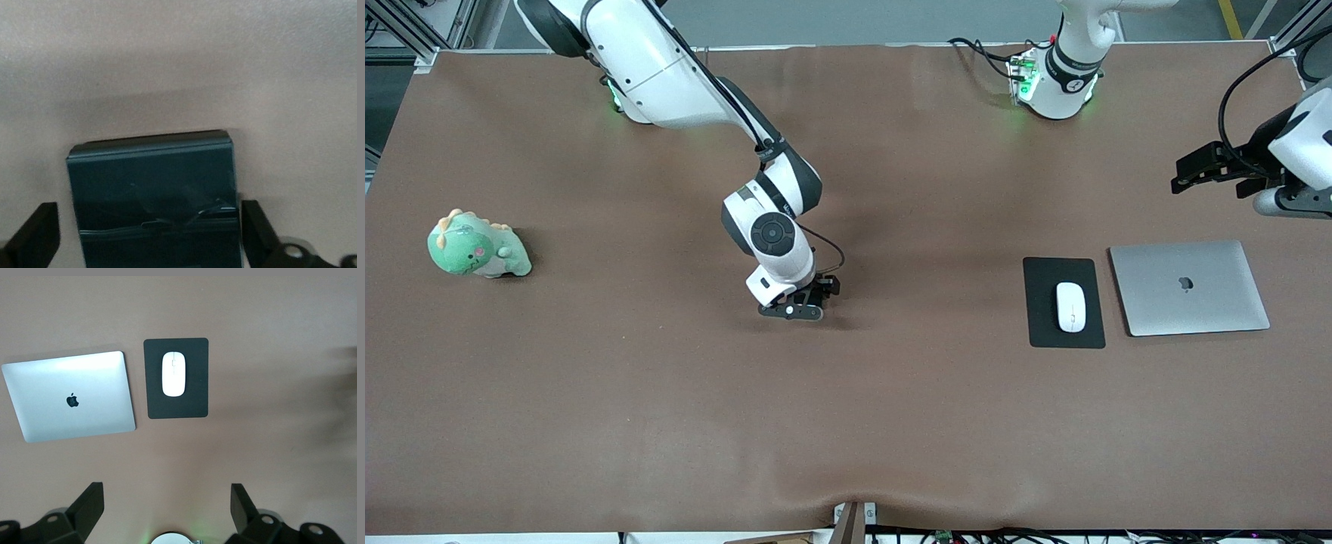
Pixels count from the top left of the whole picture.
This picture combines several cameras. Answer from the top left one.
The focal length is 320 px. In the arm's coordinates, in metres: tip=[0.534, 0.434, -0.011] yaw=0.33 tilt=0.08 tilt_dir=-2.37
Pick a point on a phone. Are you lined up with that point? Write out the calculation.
Phone: pixel (153, 210)
Where the gripper would land: (150, 208)
Gap right in the picture ≈ 0.005 m
Gap up in the picture ≈ 0.013 m
Picture right, in the arm's axes = (cos(yaw), sin(yaw)) = (cos(0.33), sin(0.33)) = (0.946, 0.324)
Picture up, in the arm's axes = (-sin(yaw), cos(yaw)) = (-0.324, 0.946)
Move = gap right × picture right + gap up × picture up = 0.005 × (0.946, 0.324) + 0.013 × (-0.324, 0.946) = (0.001, 0.014) m
Goal = tip + move = (0.534, 0.434) + (0.001, 0.014) = (0.535, 0.448) m
Length of the move = √(0.001² + 0.014²) = 0.014 m
Lined up (within 0.02 m)? 0.014 < 0.02, so yes
